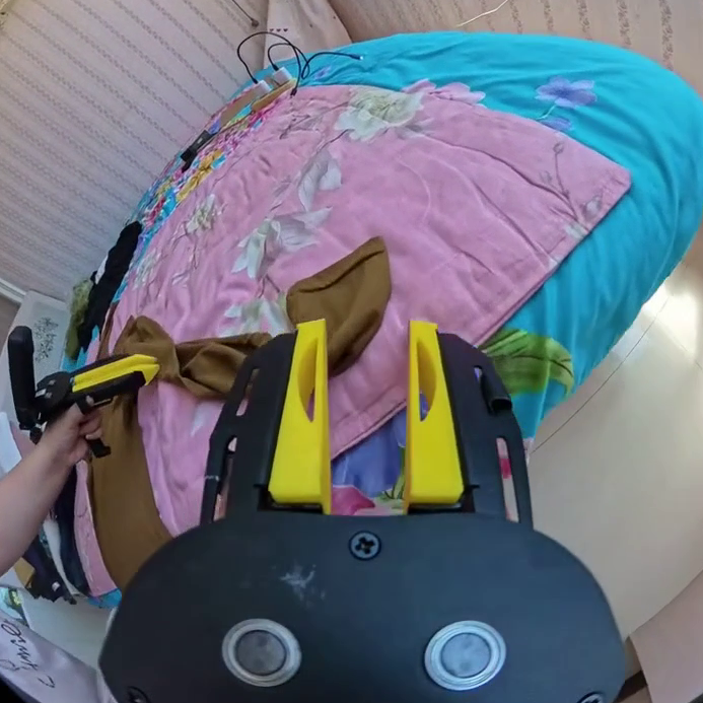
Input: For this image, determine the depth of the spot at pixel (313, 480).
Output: 65 millimetres.
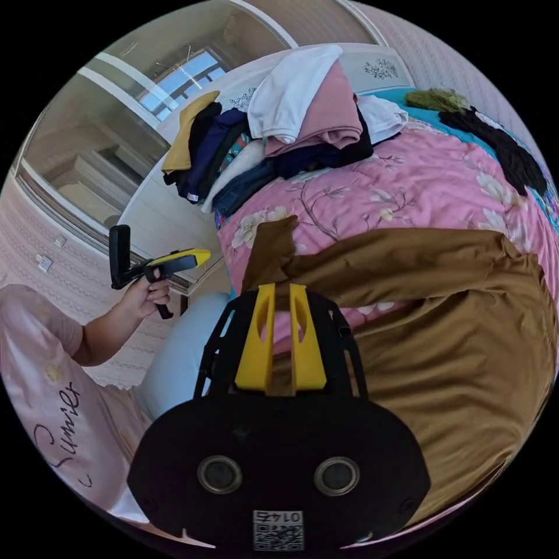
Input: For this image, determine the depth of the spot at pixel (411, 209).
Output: 209 millimetres.
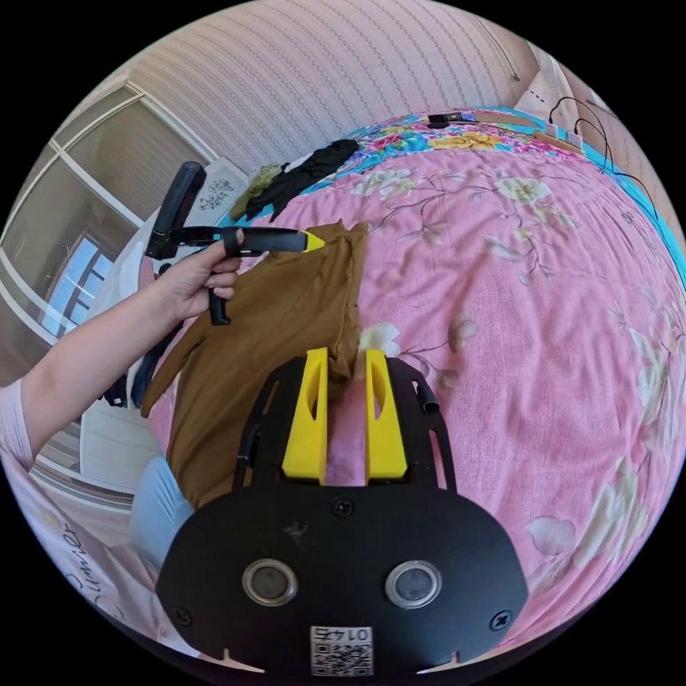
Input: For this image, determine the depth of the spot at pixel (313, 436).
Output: 69 millimetres.
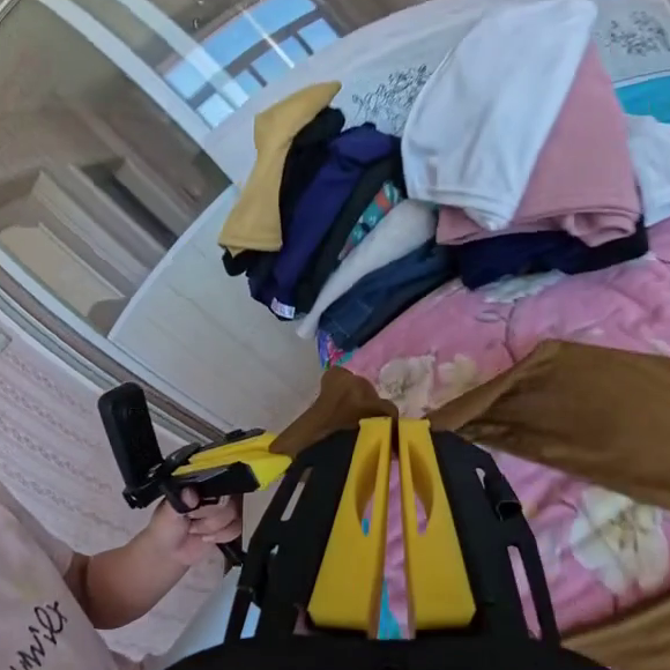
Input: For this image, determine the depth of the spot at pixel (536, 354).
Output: 297 millimetres.
